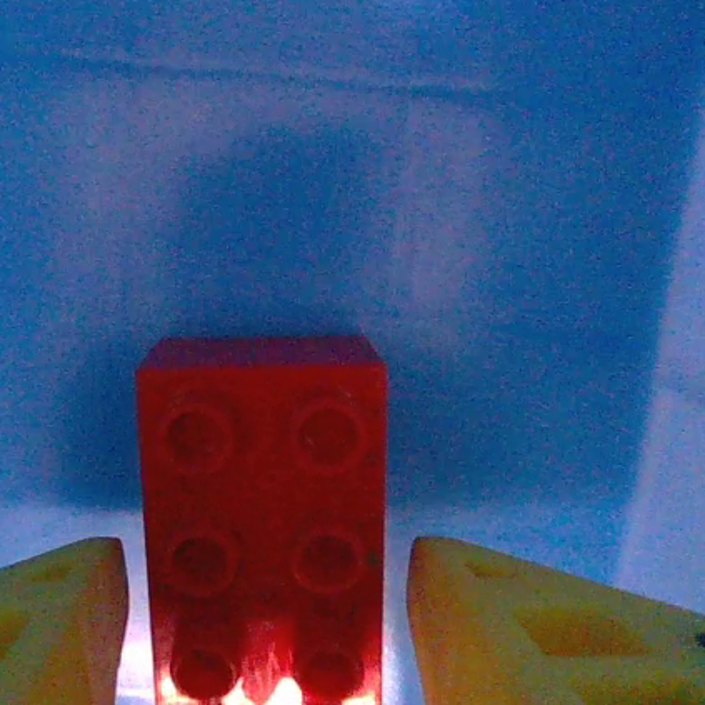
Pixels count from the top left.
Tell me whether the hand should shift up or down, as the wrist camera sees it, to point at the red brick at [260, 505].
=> Up
